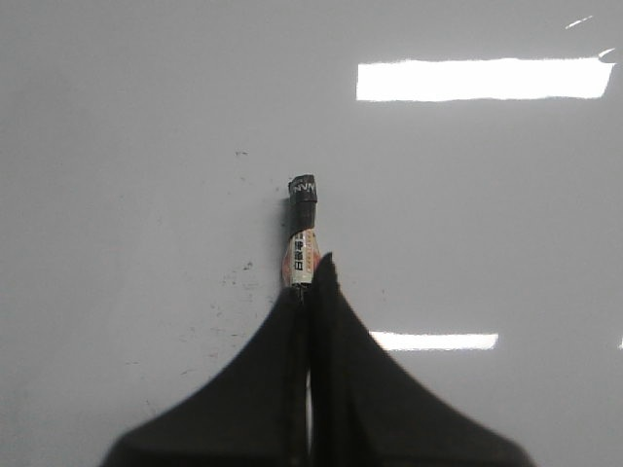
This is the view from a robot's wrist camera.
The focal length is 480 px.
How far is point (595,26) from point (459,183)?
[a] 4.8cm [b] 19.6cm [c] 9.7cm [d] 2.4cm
[b] 19.6cm
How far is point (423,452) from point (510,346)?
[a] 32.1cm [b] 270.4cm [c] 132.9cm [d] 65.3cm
[a] 32.1cm
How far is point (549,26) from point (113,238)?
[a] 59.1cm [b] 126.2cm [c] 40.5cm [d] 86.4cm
[c] 40.5cm
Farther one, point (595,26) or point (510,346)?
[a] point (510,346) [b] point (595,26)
[b] point (595,26)
